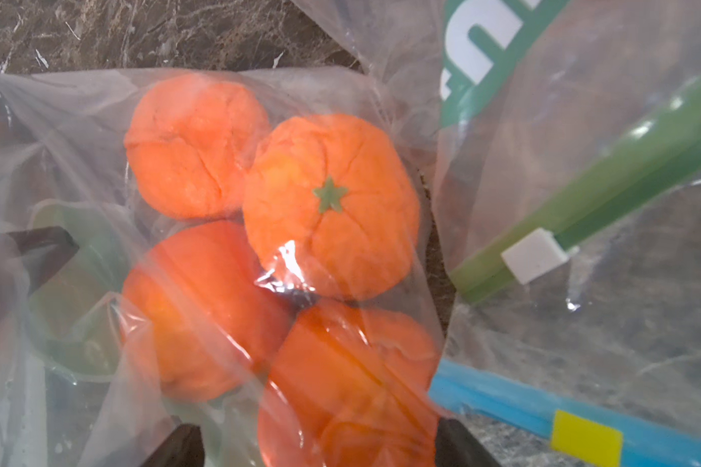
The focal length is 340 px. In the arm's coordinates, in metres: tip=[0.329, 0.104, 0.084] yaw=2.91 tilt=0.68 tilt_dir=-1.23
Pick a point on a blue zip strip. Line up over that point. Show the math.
Blue zip strip: at (698, 466)
Where the gripper would land: (341, 418)
Gap right in the picture ≈ 0.086 m
Gap up in the picture ≈ 0.003 m
Picture right, in the arm's axes = (cos(yaw), sin(yaw)) = (cos(2.91), sin(2.91)) = (-0.973, 0.230)
Picture up, in the arm's axes = (-sin(yaw), cos(yaw)) = (-0.230, -0.973)
Move = gap right × picture right + gap up × picture up = 0.086 × (-0.973, 0.230) + 0.003 × (-0.230, -0.973) = (-0.084, 0.017) m
New position = tip + move = (0.329, 0.104) + (-0.084, 0.017) = (0.245, 0.121) m
Length of the move = √((-0.084)² + 0.017²) = 0.086 m
Lined up to begin with (within 0.02 m)? 0.086 ≥ 0.02, so no
